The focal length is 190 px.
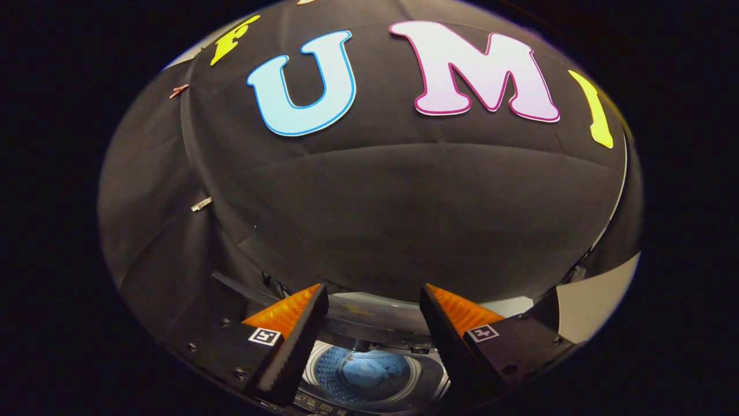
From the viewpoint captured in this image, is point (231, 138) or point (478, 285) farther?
point (478, 285)

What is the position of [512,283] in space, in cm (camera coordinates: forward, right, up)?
(54.9, 54.4, -30.6)

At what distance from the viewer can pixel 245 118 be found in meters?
0.388

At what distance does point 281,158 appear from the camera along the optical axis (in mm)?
457

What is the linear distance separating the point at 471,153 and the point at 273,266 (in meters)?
0.996

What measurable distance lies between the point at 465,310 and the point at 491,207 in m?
0.386

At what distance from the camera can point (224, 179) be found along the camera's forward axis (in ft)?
1.839

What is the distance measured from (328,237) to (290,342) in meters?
0.550

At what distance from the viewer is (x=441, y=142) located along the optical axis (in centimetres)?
34.1

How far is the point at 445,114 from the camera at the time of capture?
0.992 feet

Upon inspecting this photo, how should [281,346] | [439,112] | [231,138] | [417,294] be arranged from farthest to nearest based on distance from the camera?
[417,294] → [231,138] → [439,112] → [281,346]

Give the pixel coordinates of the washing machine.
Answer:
(369, 315)

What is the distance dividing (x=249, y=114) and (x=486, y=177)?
655 millimetres

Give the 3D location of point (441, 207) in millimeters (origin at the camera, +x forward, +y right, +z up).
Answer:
(436, 161, 23)

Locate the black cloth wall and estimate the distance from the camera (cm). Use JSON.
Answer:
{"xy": [404, 219], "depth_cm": 48.6}

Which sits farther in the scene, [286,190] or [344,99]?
[286,190]

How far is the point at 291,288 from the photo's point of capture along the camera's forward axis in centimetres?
98.7

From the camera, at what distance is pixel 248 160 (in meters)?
0.482

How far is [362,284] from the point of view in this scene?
748 mm
